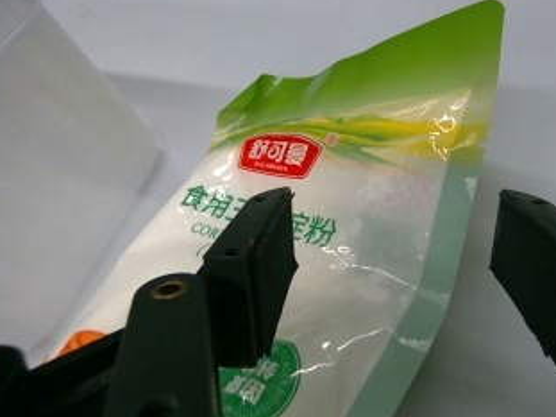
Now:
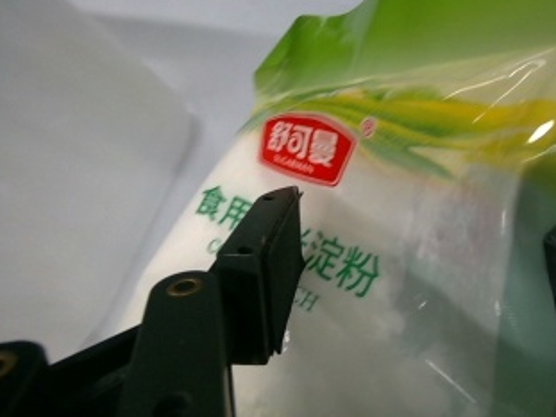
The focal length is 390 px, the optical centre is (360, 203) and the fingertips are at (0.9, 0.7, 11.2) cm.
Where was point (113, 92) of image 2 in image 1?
[102, 118]
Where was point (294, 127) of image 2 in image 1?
[272, 142]
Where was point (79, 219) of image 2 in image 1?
[56, 220]
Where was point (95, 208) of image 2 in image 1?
[71, 212]
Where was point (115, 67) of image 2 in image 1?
[106, 99]
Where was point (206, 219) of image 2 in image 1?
[190, 209]
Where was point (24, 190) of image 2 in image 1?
[16, 188]
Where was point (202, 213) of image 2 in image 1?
[186, 205]
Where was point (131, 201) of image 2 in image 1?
[101, 211]
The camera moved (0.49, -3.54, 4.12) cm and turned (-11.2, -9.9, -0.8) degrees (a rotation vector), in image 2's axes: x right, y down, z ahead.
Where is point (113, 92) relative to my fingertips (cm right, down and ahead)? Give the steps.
Match in image 1: (102, 118)
Lens distortion: small
Without the rotation = (102, 118) rotated by (11.2, 9.9, 0.8) degrees = (179, 43)
Parallax in x = 179 - 113 = 66 px
Pixels from centre = 179 - 360 = -181 px
Depth = (focal length · move right - pixels from centre · move ahead) / parallax = (390 · 0.49 - (-181) · 4.12) / 66 = (191.1 - (-745.72)) / 66 = 936.82 / 66 = 14.2 cm
Right of the camera = (x - centre x) · depth / focal length = (113 - 360) · 14.2 / 390 = -9.0 cm
Down from the camera = (y - centre y) · depth / focal length = (92 - 203) · 14.2 / 390 = -4.0 cm
Offset = (right, down, depth) - fingertips = (-9.0, -4.0, 14.2) - (0.9, 0.7, 11.2) = (-9.9, -4.7, 3.0) cm
Between the fingers? no
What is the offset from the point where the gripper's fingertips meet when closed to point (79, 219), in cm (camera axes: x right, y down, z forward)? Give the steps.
Match in image 1: (56, 220)
Lens distortion: small
Without the rotation = (56, 220) rotated by (11.2, 9.9, 0.8) degrees = (150, 142)
Parallax in y = 142 - 219 = -77 px
Pixels from centre = 142 - 203 = -61 px
Depth = (focal length · move down - pixels from centre · move ahead) / parallax = (390 · (-3.54) - (-61) · 4.12) / (-77) = (-1380.6 - (-251.32)) / (-77) = -1129.28 / (-77) = 14.7 cm
Right of the camera = (x - centre x) · depth / focal length = (79 - 360) · 14.7 / 390 = -10.6 cm
Down from the camera = (y - centre y) · depth / focal length = (219 - 203) · 14.7 / 390 = 0.6 cm
Offset = (right, down, depth) - fingertips = (-10.6, 0.6, 14.7) - (0.9, 0.7, 11.2) = (-11.5, -0.1, 3.5) cm
Between the fingers? no
